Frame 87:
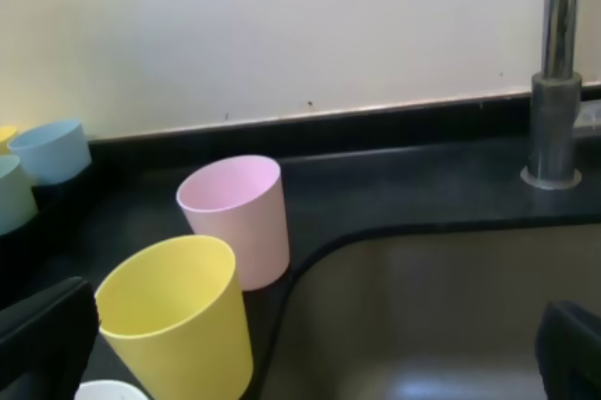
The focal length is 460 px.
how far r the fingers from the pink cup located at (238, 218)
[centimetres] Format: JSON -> {"answer_cm": 21.3}
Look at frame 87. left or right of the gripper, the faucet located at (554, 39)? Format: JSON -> {"answer": "right"}
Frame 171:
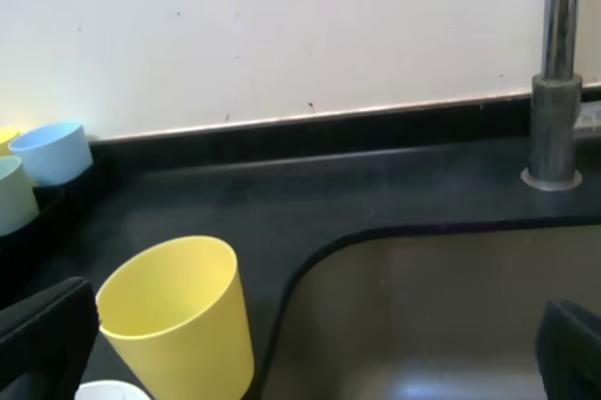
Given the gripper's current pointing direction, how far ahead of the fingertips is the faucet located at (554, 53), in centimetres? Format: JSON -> {"answer_cm": 28.1}
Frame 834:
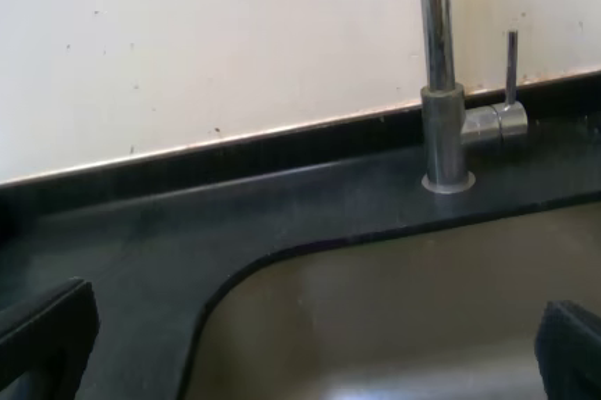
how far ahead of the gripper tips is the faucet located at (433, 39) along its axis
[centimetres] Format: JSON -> {"answer_cm": 30.3}
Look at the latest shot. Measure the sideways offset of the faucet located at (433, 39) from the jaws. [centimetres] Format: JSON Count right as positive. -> {"right_cm": 9.0}
